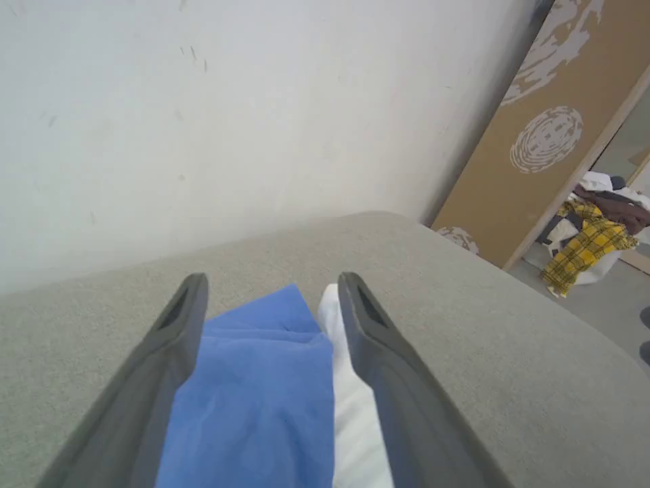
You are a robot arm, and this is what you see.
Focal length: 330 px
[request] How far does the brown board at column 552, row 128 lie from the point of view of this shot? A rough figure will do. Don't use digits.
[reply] Eighty-two centimetres.
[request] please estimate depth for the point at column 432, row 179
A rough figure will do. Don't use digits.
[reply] One hundred thirteen centimetres.
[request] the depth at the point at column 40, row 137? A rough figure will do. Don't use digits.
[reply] Thirty-two centimetres.
